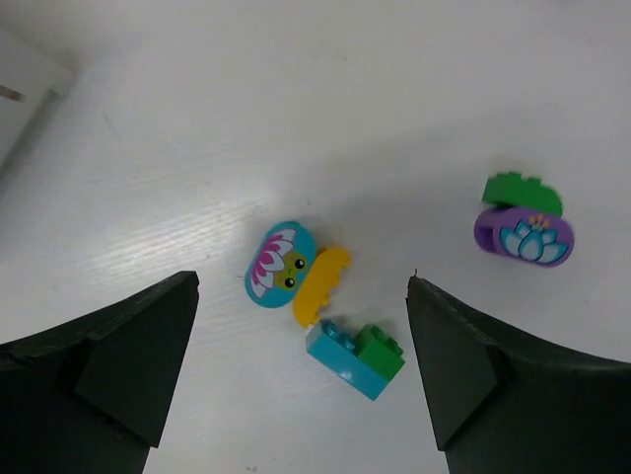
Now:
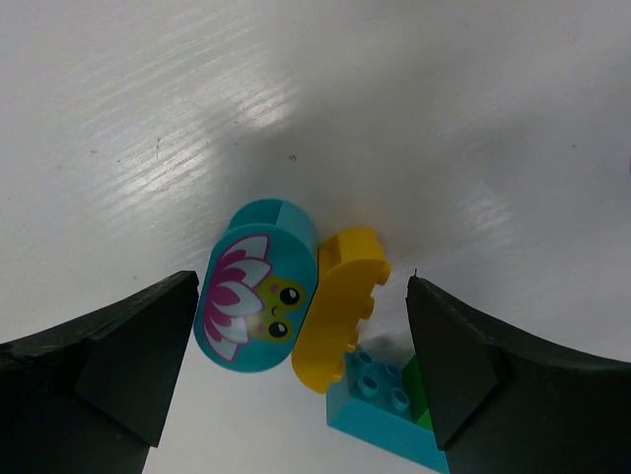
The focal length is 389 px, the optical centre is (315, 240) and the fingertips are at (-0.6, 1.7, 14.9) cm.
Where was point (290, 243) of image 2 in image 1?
[305, 235]
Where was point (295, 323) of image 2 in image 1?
[299, 280]
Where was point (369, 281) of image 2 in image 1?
[340, 263]
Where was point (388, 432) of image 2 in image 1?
[341, 360]
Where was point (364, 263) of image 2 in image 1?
[338, 253]
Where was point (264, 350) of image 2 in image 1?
[279, 293]
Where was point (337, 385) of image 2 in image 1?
[314, 326]
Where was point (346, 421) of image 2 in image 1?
[317, 349]
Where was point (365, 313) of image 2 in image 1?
[334, 283]
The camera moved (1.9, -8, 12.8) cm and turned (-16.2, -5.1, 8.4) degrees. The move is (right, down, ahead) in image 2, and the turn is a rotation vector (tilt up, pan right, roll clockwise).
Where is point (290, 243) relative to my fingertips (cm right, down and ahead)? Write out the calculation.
In image 1: (305, 235)
Lens distortion: small
Corrected for the turn = (305, 235) rotated by (16.2, 5.1, -8.4) degrees = (331, 121)
Disparity in y = 121 - 243 = -122 px
Pixels from centre = 121 - 240 = -119 px
Depth = (focal length · move down - pixels from centre · move ahead) / disparity = (389 · (-8) - (-119) · 12.8) / (-122) = (-3112 - (-1523.2)) / (-122) = -1588.8 / (-122) = 13.0 cm
Right of the camera = (x - centre x) · depth / focal length = (290 - 315) · 13.0 / 389 = -0.8 cm
Down from the camera = (y - centre y) · depth / focal length = (243 - 240) · 13.0 / 389 = 0.1 cm
Offset = (right, down, depth) - fingertips = (-0.8, 0.1, 13.0) - (-0.6, 1.7, 14.9) = (-0.2, -1.6, -1.9) cm
Between the fingers? no
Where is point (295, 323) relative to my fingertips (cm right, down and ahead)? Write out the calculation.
In image 1: (299, 280)
Lens distortion: small
Corrected for the turn = (299, 280) rotated by (16.2, 5.1, -8.4) degrees = (332, 169)
Disparity in y = 169 - 323 = -154 px
Pixels from centre = 169 - 240 = -71 px
Depth = (focal length · move down - pixels from centre · move ahead) / disparity = (389 · (-8) - (-71) · 12.8) / (-154) = (-3112 - (-908.8)) / (-154) = -2203.2 / (-154) = 14.3 cm
Right of the camera = (x - centre x) · depth / focal length = (295 - 315) · 14.3 / 389 = -0.7 cm
Down from the camera = (y - centre y) · depth / focal length = (323 - 240) · 14.3 / 389 = 3.1 cm
Offset = (right, down, depth) - fingertips = (-0.7, 3.1, 14.3) - (-0.6, 1.7, 14.9) = (-0.1, 1.4, -0.6) cm
Between the fingers? yes
